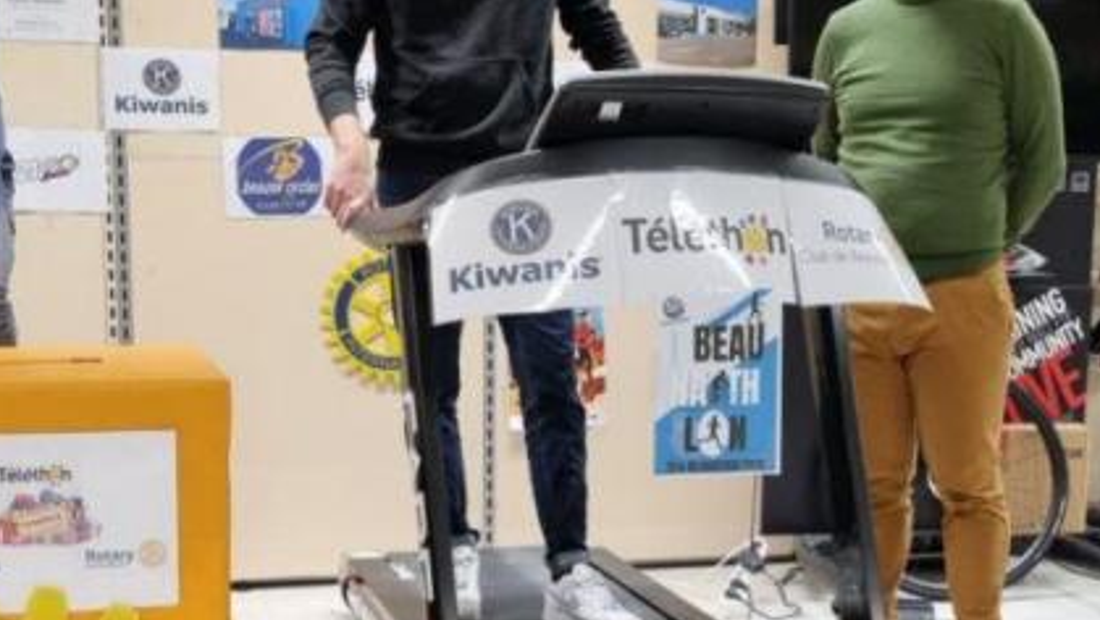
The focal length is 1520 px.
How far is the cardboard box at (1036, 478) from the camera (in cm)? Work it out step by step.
Endpoints: (1062, 421), (1062, 533)
Physical size ≈ 33.4 cm
Size in the image = 533 − 421 = 112 px
Depth = focal length × physical size ÷ size in the image = 1520 × 33.4 ÷ 112 = 453.3 cm
